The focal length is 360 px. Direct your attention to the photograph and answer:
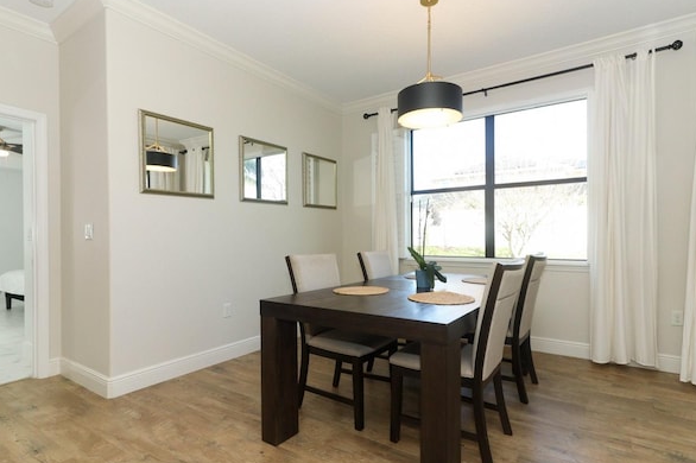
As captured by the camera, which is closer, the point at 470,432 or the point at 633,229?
the point at 470,432

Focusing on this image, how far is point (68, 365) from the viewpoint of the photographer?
114 inches

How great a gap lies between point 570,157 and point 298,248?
2.87 m

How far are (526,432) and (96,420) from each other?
2.47m

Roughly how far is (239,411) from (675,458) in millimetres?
2312

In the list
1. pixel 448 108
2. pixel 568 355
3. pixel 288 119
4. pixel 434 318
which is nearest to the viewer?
pixel 434 318

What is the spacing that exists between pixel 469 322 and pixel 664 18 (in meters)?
3.01

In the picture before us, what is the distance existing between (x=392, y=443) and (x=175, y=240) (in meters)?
2.17

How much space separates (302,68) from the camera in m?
3.65

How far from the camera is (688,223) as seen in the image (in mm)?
2740

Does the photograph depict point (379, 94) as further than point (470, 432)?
Yes

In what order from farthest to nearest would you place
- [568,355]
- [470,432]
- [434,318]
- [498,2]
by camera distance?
[568,355]
[498,2]
[470,432]
[434,318]

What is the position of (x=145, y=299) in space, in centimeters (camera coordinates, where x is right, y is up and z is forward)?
(-149, -51, 273)

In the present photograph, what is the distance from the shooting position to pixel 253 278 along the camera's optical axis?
11.7ft

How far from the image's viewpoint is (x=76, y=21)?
2.71 meters

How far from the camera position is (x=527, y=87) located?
11.4 feet

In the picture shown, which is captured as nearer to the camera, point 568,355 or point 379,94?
point 568,355

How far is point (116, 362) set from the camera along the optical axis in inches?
101

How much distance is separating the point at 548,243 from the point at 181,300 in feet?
10.9

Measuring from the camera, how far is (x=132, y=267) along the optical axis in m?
2.66

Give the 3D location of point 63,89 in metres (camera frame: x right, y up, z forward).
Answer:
(-2.22, 1.11, 2.94)

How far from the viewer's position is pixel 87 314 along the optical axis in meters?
2.74

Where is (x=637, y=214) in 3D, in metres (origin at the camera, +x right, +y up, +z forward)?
(2.33, 0.14, 2.85)
